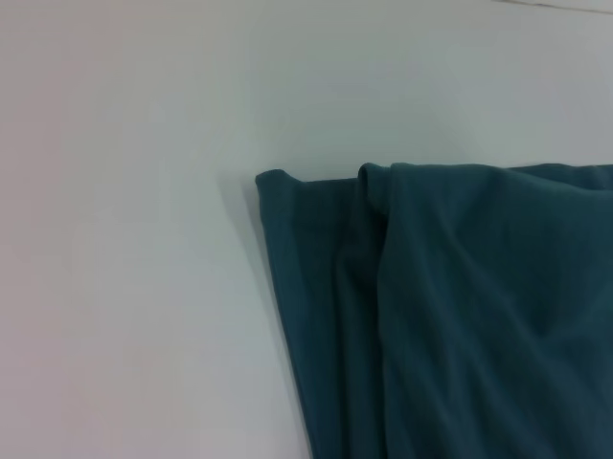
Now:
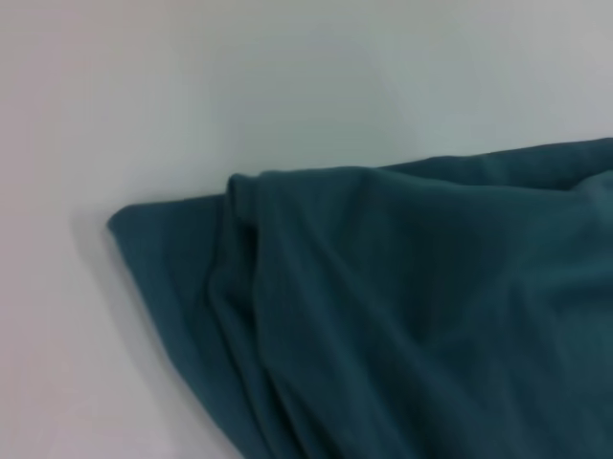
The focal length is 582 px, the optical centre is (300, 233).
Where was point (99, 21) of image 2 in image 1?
[242, 19]
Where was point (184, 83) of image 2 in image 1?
[316, 79]
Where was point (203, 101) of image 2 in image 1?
[333, 96]
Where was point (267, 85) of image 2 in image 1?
[390, 85]
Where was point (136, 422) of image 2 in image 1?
[276, 378]
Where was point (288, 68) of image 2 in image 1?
[409, 71]
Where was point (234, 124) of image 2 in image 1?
[360, 119]
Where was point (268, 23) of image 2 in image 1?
[391, 29]
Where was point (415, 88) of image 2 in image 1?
[528, 97]
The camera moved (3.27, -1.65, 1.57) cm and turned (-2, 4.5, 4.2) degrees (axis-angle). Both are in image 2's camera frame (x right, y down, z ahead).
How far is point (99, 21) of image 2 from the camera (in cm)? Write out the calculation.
Match in image 1: (242, 19)
Lens distortion: small
Corrected for the turn = (242, 19) rotated by (2, -4.5, -4.2) degrees = (178, 0)
Disparity in x = 178 - 99 = 79 px
Pixels from centre = 178 - 300 = -122 px
Depth = (focal length * move right - pixels from centre * move ahead) / disparity = (582 * 3.27 - (-122) * 1.57) / 79 = (1903.14 - (-191.54)) / 79 = 2094.68 / 79 = 26.5 cm
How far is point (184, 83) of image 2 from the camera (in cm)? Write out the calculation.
Match in image 1: (316, 79)
Lens distortion: small
Corrected for the turn = (316, 79) rotated by (2, -4.5, -4.2) degrees = (258, 58)
Disparity in x = 258 - 184 = 74 px
Pixels from centre = 258 - 300 = -42 px
Depth = (focal length * move right - pixels from centre * move ahead) / disparity = (582 * 3.27 - (-42) * 1.57) / 74 = (1903.14 - (-65.94)) / 74 = 1969.08 / 74 = 26.6 cm
